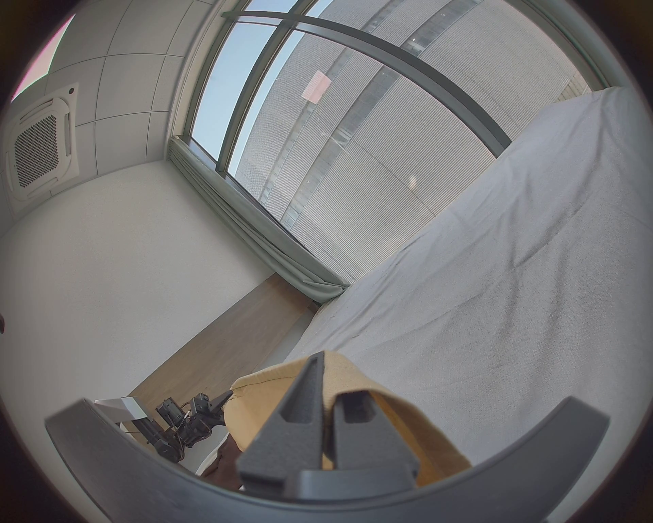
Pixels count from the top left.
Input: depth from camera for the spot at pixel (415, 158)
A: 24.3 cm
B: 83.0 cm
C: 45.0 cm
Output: B
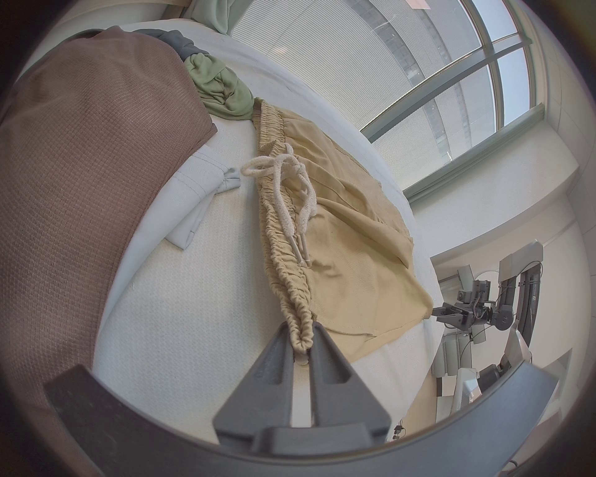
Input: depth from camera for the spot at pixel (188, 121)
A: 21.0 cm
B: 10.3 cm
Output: B
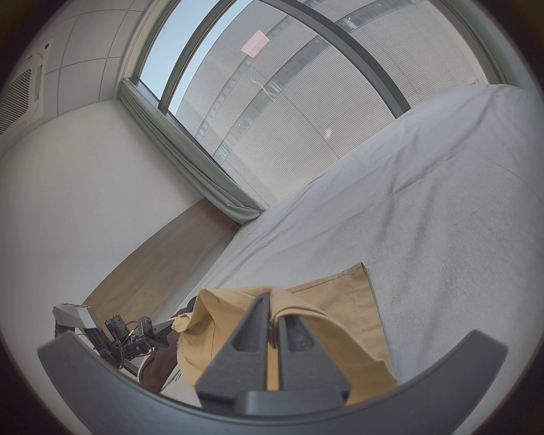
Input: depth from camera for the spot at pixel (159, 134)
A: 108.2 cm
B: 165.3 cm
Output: A
